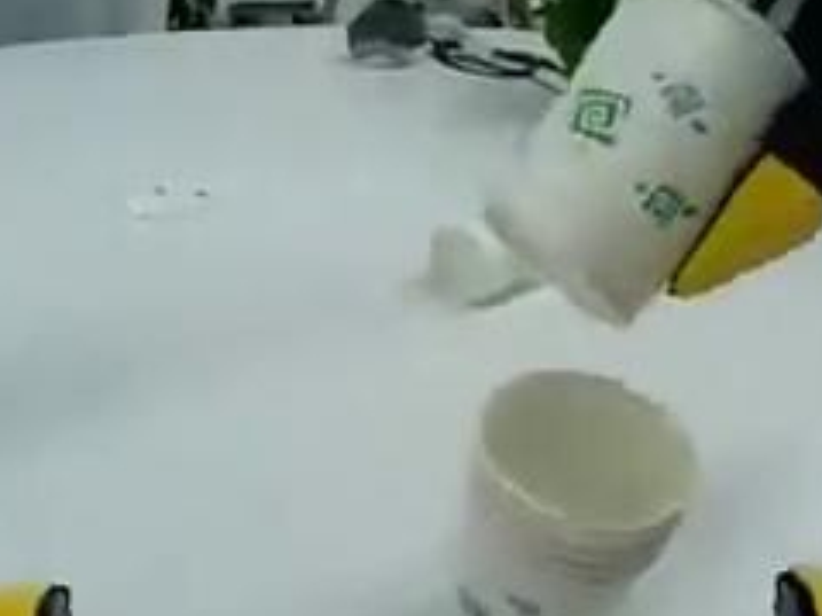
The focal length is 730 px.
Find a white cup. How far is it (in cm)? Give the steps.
Location: (627, 166)
Endpoints: (568, 93), (723, 196)
Apparent size = √((723 − 568)² + (196 − 93)²) = 186 px
Physical size ≈ 5.0 cm
Depth = focal length × physical size ÷ apparent size = 730 × 5.0 ÷ 186 = 19.6 cm
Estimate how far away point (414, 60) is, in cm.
107.3
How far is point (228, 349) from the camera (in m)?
0.41
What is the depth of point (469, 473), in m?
0.23
